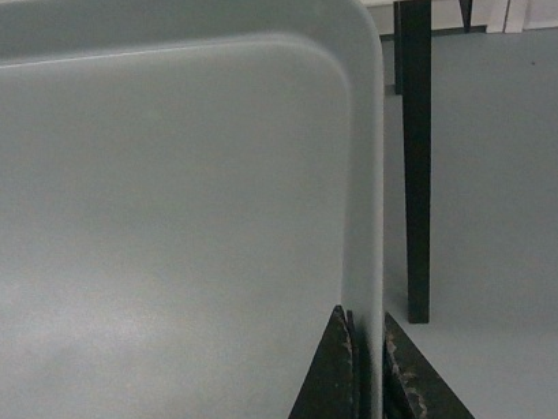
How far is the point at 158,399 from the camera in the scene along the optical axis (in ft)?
0.34

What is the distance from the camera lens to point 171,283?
0.376 ft

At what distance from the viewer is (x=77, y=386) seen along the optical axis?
0.358ft

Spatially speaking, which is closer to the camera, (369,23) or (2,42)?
(369,23)

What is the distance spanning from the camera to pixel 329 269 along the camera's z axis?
110mm

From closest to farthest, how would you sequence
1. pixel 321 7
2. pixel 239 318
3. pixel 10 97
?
pixel 239 318, pixel 321 7, pixel 10 97

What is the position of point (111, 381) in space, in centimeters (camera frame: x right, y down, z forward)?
(-3.3, 3.3, 10.8)

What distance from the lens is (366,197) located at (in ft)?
0.33

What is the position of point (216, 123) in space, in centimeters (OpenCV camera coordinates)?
(-1.5, -2.1, 13.2)

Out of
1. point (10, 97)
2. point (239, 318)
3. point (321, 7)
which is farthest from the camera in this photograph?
point (10, 97)

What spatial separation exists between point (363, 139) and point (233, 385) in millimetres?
58

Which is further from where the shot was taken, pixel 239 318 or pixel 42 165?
pixel 42 165

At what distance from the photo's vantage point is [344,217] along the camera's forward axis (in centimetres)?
11.4

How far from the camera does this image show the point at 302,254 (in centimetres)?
11.2

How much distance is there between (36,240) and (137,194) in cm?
2.5

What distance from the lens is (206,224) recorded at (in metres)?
0.12

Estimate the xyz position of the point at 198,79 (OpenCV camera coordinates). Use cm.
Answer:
(-2.0, -3.3, 14.0)

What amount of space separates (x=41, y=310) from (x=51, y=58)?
0.248 ft

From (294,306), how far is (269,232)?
1.7 centimetres

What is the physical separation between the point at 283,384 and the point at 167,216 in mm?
45

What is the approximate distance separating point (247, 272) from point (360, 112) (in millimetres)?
46

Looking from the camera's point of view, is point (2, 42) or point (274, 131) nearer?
point (274, 131)

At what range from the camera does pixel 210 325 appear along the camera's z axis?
0.358 ft
